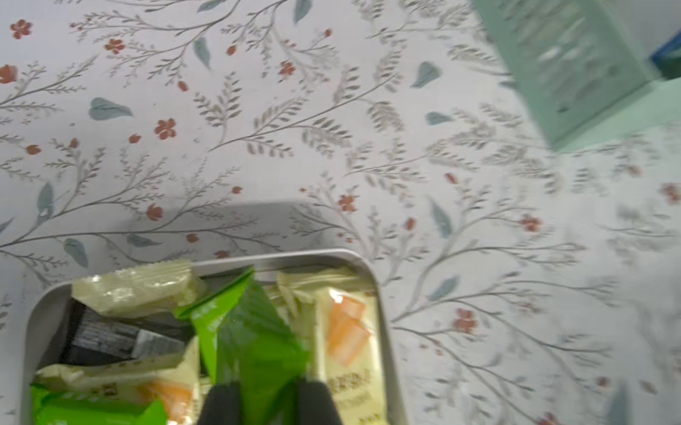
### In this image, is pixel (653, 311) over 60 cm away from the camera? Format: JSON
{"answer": false}

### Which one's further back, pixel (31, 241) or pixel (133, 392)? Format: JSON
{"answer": "pixel (31, 241)"}

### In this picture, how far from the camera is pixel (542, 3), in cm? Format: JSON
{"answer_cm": 33.4}

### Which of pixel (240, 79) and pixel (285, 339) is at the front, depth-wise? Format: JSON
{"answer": "pixel (285, 339)"}

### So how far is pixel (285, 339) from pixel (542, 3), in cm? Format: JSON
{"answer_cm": 33.5}

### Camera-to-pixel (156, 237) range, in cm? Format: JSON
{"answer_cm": 26.1}

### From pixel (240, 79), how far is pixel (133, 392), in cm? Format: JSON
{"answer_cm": 21.6}

